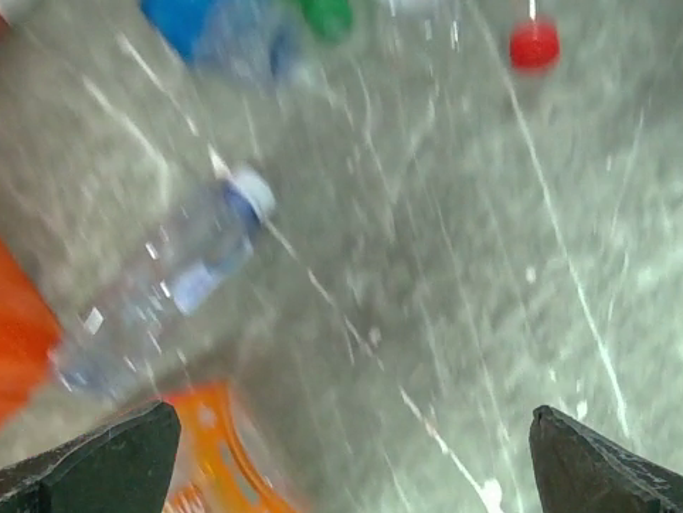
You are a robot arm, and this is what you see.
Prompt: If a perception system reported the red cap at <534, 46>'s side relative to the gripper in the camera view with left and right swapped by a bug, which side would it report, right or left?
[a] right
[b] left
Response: [b] left

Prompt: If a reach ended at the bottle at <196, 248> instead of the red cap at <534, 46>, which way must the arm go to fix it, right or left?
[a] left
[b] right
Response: [b] right

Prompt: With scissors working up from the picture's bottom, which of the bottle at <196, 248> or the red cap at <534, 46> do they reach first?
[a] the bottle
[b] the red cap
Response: [a] the bottle

